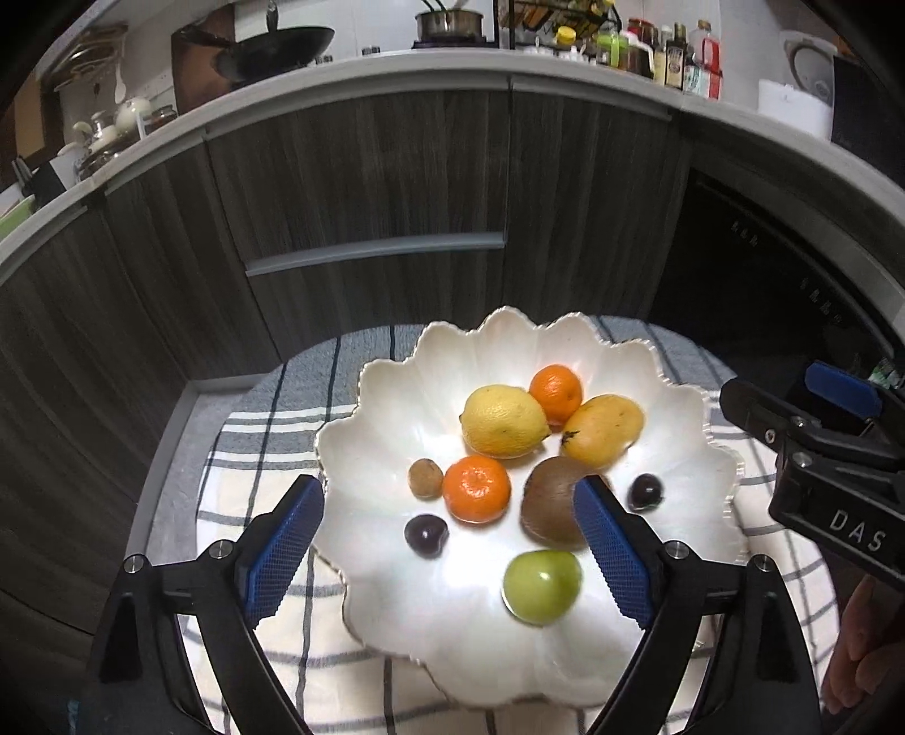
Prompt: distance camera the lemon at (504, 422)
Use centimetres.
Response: That's 22.9 cm.

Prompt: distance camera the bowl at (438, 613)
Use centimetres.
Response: That's 18.0 cm.

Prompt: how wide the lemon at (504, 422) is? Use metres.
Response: Just about 0.058 m.

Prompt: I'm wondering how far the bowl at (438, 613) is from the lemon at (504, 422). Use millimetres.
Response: Around 132 mm.

